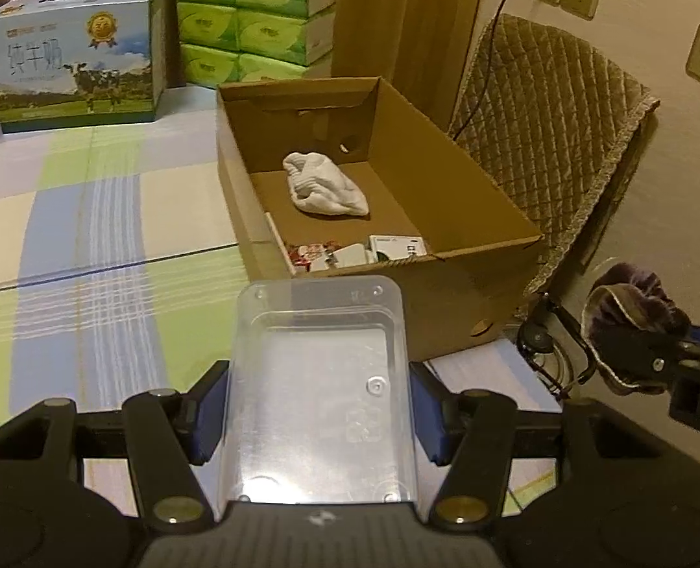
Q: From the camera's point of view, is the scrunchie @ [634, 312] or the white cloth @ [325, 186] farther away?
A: That's the white cloth.
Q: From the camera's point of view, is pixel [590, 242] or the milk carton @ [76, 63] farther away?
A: That's pixel [590, 242].
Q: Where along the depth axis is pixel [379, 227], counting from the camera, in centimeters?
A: The camera is 56.3 cm from pixel [379, 227].
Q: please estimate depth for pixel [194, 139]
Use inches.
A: Close to 25.9 in.
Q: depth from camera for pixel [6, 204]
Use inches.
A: Around 19.7 in.
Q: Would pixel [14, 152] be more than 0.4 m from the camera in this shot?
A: Yes
